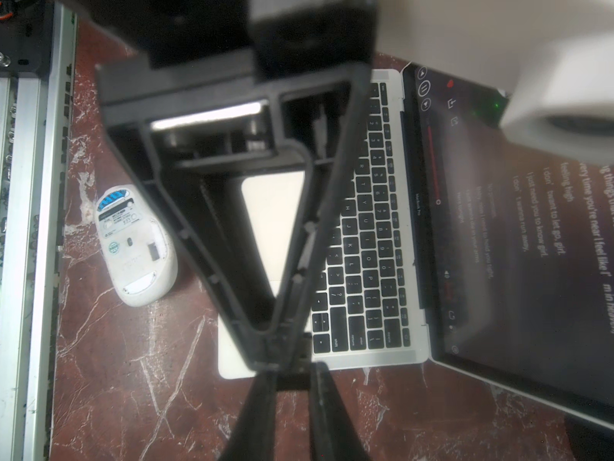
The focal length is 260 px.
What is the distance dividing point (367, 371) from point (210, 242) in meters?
0.257

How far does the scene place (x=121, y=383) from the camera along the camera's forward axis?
241 mm

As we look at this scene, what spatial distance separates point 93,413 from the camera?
0.770ft

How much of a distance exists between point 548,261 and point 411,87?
20.6 cm

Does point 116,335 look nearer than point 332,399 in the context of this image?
No

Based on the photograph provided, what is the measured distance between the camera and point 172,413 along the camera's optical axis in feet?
0.803

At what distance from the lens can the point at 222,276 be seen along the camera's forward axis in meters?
0.075

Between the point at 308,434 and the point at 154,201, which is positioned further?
the point at 308,434

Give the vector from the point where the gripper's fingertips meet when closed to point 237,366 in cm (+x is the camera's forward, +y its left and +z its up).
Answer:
(15.3, 6.3, -7.3)

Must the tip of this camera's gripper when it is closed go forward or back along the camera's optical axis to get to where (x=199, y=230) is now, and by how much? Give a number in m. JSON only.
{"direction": "back", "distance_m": 0.024}

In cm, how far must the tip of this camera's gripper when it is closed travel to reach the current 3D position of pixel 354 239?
19.7

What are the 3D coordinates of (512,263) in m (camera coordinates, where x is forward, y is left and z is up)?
(0.212, -0.158, -0.024)

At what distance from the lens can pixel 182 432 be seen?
9.61 inches

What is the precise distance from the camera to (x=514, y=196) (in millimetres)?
210

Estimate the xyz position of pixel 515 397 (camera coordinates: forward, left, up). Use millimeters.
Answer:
(295, -223, -166)

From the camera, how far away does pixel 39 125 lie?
25.5 centimetres

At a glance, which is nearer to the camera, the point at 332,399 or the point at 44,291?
the point at 332,399

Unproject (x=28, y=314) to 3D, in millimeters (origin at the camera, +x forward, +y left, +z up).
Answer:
(237, 273, -77)

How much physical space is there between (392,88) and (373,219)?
14.7 centimetres

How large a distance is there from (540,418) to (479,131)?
0.292 metres

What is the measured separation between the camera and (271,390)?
7.8 centimetres

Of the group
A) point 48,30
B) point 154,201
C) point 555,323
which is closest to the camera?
point 154,201

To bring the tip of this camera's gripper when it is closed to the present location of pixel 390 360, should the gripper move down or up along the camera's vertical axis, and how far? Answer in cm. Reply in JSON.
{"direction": "down", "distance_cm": 7.4}

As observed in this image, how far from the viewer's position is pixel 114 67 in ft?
0.191

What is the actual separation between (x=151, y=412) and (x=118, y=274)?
0.130 m

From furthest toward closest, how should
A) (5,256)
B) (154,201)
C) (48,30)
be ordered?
(48,30) > (5,256) > (154,201)

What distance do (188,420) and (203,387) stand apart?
0.031 metres
